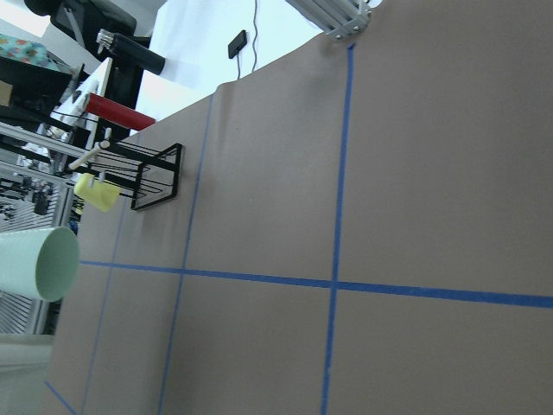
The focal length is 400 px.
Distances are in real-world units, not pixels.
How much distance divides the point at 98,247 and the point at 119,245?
0.553ft

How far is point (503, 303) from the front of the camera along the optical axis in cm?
36.4

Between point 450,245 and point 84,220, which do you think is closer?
point 450,245

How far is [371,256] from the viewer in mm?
483

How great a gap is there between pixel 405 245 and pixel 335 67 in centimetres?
30.9

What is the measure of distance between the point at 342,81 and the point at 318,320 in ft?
1.13

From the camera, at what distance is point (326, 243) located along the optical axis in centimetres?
54.2

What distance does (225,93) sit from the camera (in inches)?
33.67

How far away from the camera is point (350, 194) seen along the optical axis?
53.0 cm

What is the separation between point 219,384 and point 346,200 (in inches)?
14.32

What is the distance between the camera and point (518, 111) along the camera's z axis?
1.295 ft

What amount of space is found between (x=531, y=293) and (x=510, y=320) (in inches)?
1.20

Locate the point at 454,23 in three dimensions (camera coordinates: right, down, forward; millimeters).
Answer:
(212, -217, 473)

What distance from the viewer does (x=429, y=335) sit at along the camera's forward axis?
1.339 ft

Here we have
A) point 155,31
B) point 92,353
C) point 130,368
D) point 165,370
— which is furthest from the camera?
point 155,31

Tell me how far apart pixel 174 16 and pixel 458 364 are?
5.036ft

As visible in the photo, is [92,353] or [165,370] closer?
[165,370]

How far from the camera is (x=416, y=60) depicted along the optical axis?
0.50 m

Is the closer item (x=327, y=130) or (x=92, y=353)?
(x=327, y=130)

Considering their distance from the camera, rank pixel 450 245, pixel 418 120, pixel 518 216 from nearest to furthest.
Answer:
pixel 518 216 → pixel 450 245 → pixel 418 120

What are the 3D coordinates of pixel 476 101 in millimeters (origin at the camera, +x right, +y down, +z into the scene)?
(216, -113, 430)

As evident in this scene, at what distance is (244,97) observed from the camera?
2.596 feet

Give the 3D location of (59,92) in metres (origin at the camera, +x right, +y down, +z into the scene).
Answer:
(-1.129, -0.587, 2.064)
